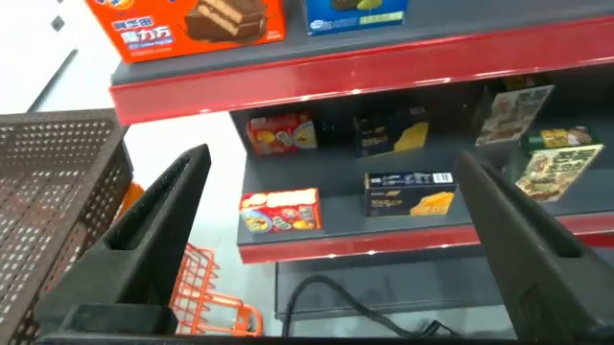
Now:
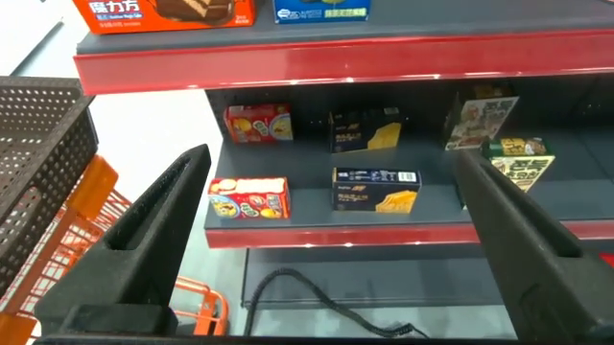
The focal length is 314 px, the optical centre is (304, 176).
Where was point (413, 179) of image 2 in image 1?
[450, 180]
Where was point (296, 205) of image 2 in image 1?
[328, 214]
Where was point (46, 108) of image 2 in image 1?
[81, 141]
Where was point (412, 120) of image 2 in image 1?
[440, 117]
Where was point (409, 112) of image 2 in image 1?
[437, 110]
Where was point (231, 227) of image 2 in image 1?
[264, 241]
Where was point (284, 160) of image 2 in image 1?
[309, 169]
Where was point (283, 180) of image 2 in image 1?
[314, 191]
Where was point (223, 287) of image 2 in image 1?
[255, 299]
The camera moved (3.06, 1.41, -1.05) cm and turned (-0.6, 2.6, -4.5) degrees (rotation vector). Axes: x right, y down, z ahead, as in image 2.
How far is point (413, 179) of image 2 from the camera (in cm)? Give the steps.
In image 1: (450, 180)
Lens distortion: small
Without the rotation = (450, 180) rotated by (0.6, -2.6, 4.5) degrees = (432, 187)
Parallax in x = 432 - 413 = 19 px
Pixels from centre = 432 - 304 = 128 px
Depth = (focal length * move right - pixels from centre * move ahead) / parallax = (314 * 3.06 - 128 * (-1.05)) / 19 = (960.84 - (-134.4)) / 19 = 1095.24 / 19 = 57.6 cm
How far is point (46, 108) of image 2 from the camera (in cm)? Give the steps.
In image 1: (81, 141)
Lens distortion: small
Without the rotation = (81, 141) rotated by (0.6, -2.6, 4.5) degrees = (62, 118)
Parallax in x = 62 - 46 = 16 px
Pixels from centre = 62 - 304 = -242 px
Depth = (focal length * move right - pixels from centre * move ahead) / parallax = (314 * 3.06 - (-242) * (-1.05)) / 16 = (960.84 - 254.1) / 16 = 706.74 / 16 = 44.2 cm
